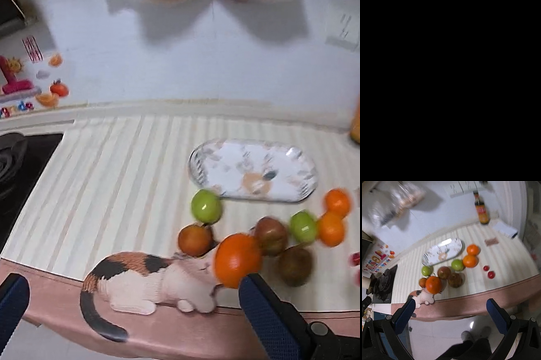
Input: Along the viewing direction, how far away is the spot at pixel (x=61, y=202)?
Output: about 51.8 centimetres
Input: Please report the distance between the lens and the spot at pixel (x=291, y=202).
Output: about 48.1 centimetres
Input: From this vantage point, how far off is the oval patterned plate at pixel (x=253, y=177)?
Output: about 52.1 centimetres
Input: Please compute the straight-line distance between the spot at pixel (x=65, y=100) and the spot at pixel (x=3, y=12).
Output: about 35.0 centimetres
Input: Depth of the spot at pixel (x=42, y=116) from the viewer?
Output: about 71.8 centimetres
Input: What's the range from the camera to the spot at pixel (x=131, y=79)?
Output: about 62.2 centimetres
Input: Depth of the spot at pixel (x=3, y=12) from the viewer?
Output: about 37.0 centimetres
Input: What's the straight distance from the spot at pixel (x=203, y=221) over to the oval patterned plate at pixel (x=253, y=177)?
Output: about 15.8 centimetres
